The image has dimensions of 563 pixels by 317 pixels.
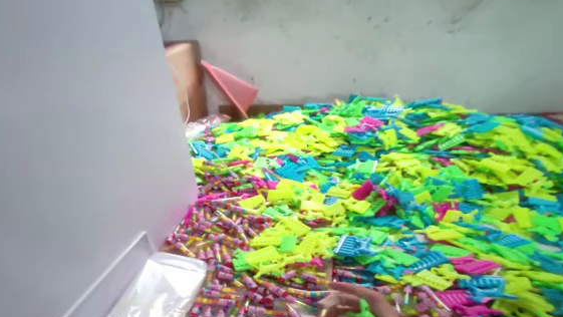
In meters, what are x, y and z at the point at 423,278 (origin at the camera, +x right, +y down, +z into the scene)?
(0.210, 0.237, 0.466)

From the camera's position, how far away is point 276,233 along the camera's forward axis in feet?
1.74

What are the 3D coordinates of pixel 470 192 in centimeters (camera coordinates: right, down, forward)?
(38.3, 9.9, 71.8)

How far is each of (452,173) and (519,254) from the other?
269mm

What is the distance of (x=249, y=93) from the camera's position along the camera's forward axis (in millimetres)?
1080

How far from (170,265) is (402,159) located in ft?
1.99

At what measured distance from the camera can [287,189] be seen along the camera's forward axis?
26.27 inches

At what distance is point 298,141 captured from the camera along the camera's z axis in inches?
35.22

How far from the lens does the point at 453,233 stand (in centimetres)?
58.3

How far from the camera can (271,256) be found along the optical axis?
0.46 m

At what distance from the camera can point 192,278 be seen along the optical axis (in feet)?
1.37

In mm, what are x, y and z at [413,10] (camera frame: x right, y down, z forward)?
(338, -506, 1062)

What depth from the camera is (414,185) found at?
0.75 m

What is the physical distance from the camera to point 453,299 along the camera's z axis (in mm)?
427

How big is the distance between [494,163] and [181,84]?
80.4cm
